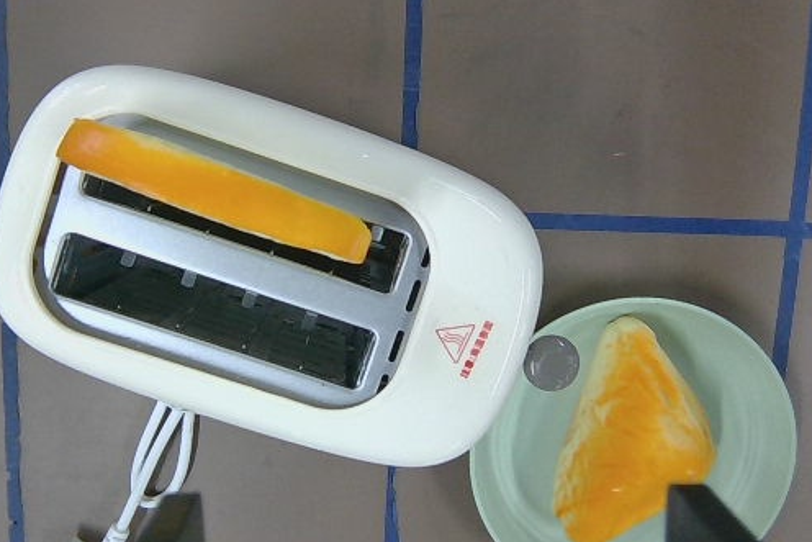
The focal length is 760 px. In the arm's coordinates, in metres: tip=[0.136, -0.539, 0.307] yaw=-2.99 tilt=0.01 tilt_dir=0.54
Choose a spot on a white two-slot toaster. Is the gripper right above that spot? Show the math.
White two-slot toaster: pixel (387, 359)
Where the gripper would land: (407, 340)
Offset right in the picture ≈ -0.008 m
Offset up in the picture ≈ -0.009 m
Picture right, in the arm's axes = (cos(yaw), sin(yaw)) = (cos(-2.99), sin(-2.99)) = (-0.989, -0.151)
Picture up, in the arm's axes = (-sin(yaw), cos(yaw)) = (0.151, -0.989)
Move = offset right × picture right + offset up × picture up = -0.008 × (-0.989, -0.151) + (-0.009) × (0.151, -0.989) = (0.007, 0.010) m
Goal = tip + move = (0.136, -0.539) + (0.007, 0.010) = (0.143, -0.529) m
Length of the move = √(0.007² + 0.010²) = 0.012 m
Lined up (within 0.02 m)? 0.012 < 0.02, so yes
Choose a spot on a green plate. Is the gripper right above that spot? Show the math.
Green plate: pixel (732, 375)
Where the gripper would land: (407, 340)
Offset right in the picture ≈ 0.207 m
Offset up in the picture ≈ -0.065 m
Picture right, in the arm's axes = (cos(yaw), sin(yaw)) = (cos(-2.99), sin(-2.99)) = (-0.989, -0.151)
Picture up, in the arm's axes = (-sin(yaw), cos(yaw)) = (0.151, -0.989)
Move = offset right × picture right + offset up × picture up = 0.207 × (-0.989, -0.151) + (-0.065) × (0.151, -0.989) = (-0.215, 0.033) m
Goal = tip + move = (0.136, -0.539) + (-0.215, 0.033) = (-0.079, -0.506) m
Length of the move = √((-0.215)² + 0.033²) = 0.218 m
Lined up (within 0.02 m)? 0.218 ≥ 0.02, so no
